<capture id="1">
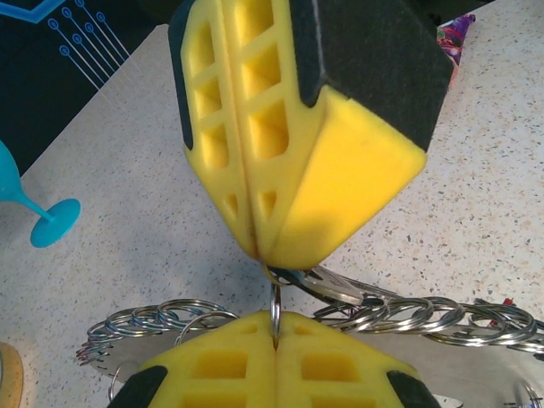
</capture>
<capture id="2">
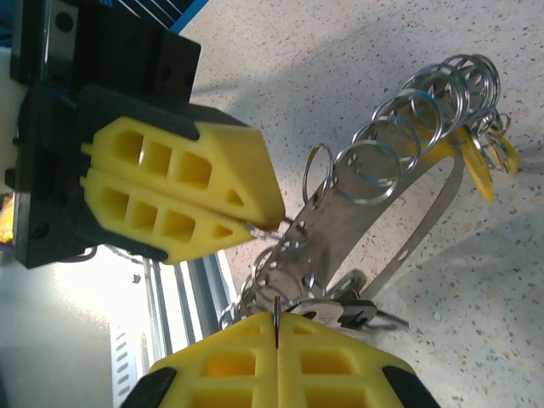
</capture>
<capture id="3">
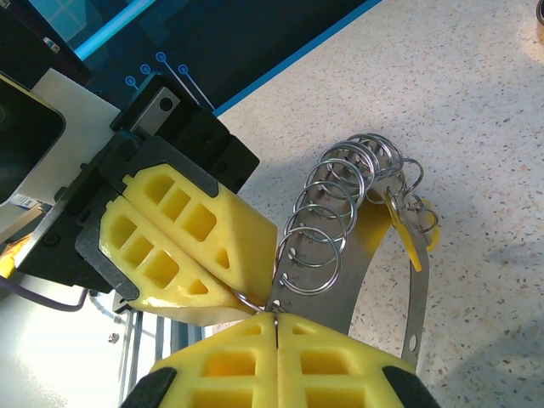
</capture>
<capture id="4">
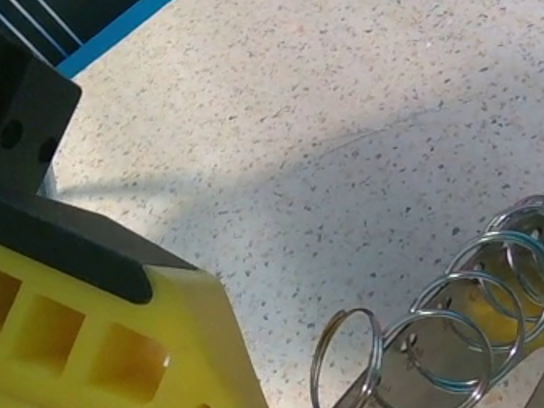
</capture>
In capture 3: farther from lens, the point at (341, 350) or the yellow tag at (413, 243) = yellow tag at (413, 243)
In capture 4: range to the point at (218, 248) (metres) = 0.335
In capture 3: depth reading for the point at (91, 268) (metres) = 0.147
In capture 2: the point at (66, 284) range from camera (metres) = 0.462
